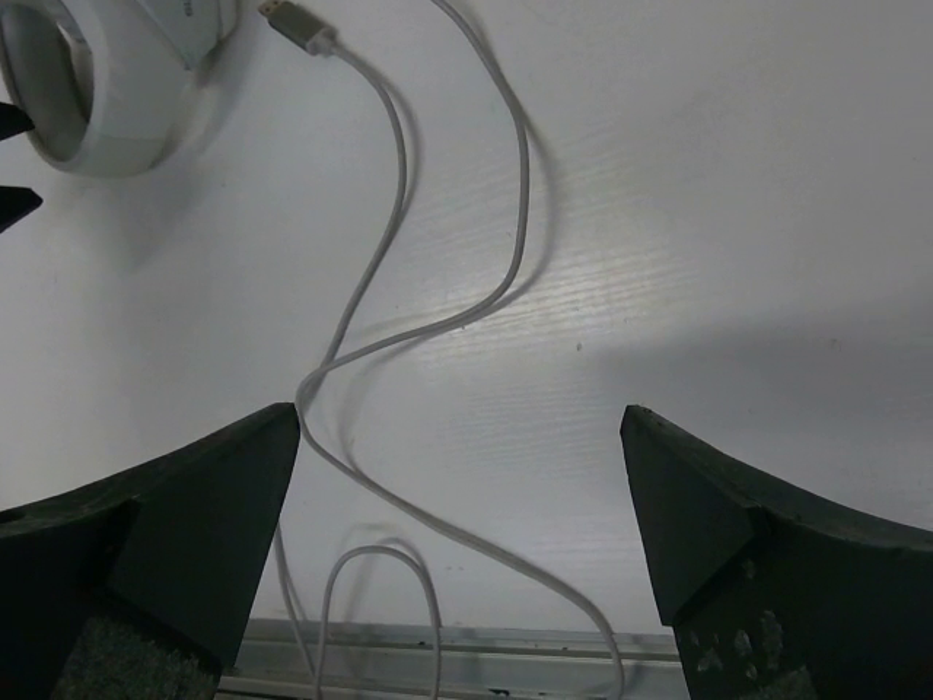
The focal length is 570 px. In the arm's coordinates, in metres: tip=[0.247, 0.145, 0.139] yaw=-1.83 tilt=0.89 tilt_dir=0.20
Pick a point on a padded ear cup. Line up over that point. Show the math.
Padded ear cup: pixel (37, 51)
Spot straight below the gripper: (602, 365)
Offset right in the picture: about -0.376 m
Offset up in the picture: about 0.192 m
Picture right, in the arm's axes = (cos(yaw), sin(yaw)) = (cos(-1.83), sin(-1.83)) = (-0.256, -0.967)
Picture up, in the arm's axes = (-sin(yaw), cos(yaw)) = (0.967, -0.256)
Move = offset right * picture right + offset up * picture up = -0.376 * (-0.256, -0.967) + 0.192 * (0.967, -0.256) = (0.282, 0.314) m
New position = tip + move = (0.247, 0.145) + (0.282, 0.314) = (0.529, 0.459) m
Distance to move = sqrt(0.282^2 + 0.314^2) = 0.422 m
Lined up before the move (within 0.02 m)? 0.422 >= 0.02, so no
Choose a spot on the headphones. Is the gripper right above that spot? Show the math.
Headphones: pixel (111, 47)
Spot straight below the gripper: (602, 365)
Offset right in the picture: about -0.228 m
Offset up in the picture: about 0.154 m
Picture right, in the arm's axes = (cos(yaw), sin(yaw)) = (cos(-1.83), sin(-1.83)) = (-0.256, -0.967)
Picture up, in the arm's axes = (-sin(yaw), cos(yaw)) = (0.967, -0.256)
Move = offset right * picture right + offset up * picture up = -0.228 * (-0.256, -0.967) + 0.154 * (0.967, -0.256) = (0.207, 0.181) m
New position = tip + move = (0.247, 0.145) + (0.207, 0.181) = (0.454, 0.326) m
Distance to move = sqrt(0.207^2 + 0.181^2) = 0.275 m
Lined up (within 0.02 m)? 0.275 >= 0.02, so no
